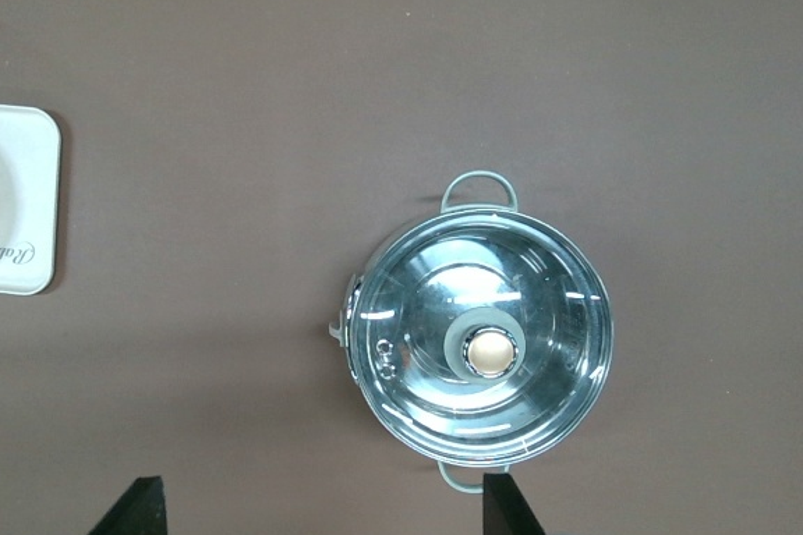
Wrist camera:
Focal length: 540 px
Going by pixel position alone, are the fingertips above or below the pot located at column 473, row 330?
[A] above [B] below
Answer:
[B] below
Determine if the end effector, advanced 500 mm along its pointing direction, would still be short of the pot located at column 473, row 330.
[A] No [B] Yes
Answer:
[A] No
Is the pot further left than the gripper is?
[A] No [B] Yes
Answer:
[A] No
